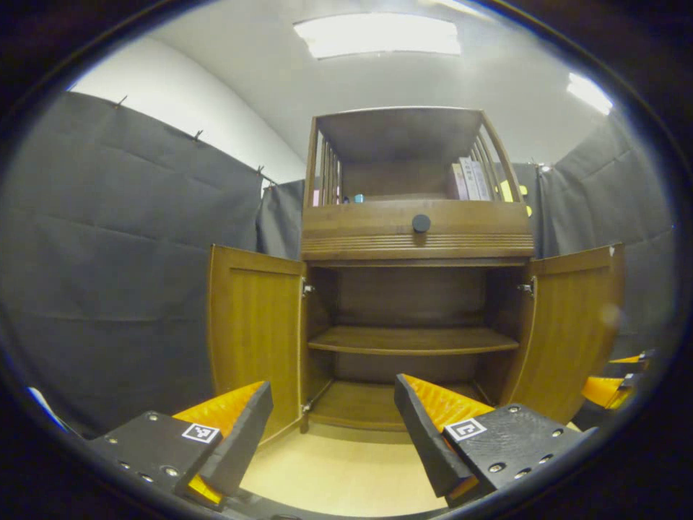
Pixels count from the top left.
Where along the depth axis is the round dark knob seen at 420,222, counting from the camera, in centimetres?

40.7 centimetres from the camera.

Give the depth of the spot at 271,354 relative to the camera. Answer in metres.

The depth is 0.428 metres.

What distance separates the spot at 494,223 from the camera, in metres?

0.378 metres, roughly.

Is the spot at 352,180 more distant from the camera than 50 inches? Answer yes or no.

no

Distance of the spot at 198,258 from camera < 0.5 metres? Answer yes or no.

no

